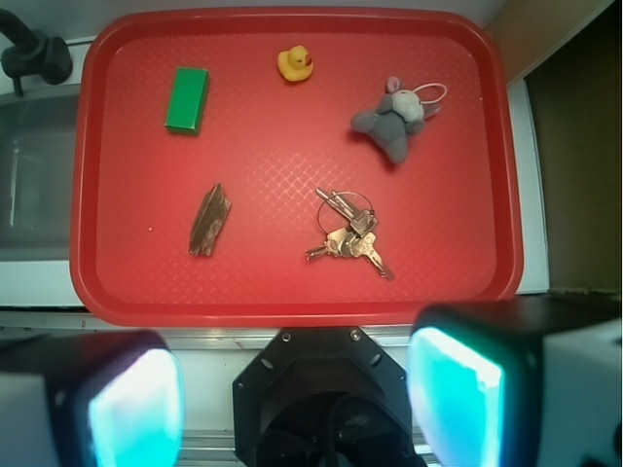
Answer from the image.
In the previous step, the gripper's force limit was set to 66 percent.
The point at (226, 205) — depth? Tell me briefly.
Roughly 29.7cm from the viewpoint.
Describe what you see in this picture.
A red tray holds a green block, a small yellow rubber duck, a grey plush toy, a piece of brown wood-like material and a bunch of keys, with a gripper at the bottom edge of the view.
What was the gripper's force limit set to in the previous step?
It was set to 66 percent.
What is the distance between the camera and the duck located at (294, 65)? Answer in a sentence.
It's about 30.3cm away.
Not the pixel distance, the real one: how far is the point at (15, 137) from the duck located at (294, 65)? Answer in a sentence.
I'd say 30.4cm.
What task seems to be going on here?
A gripper seems to be positioned to pick up one of several small objects.
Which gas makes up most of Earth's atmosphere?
Nitrogen
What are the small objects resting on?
They are resting on a red tray with a textured surface.
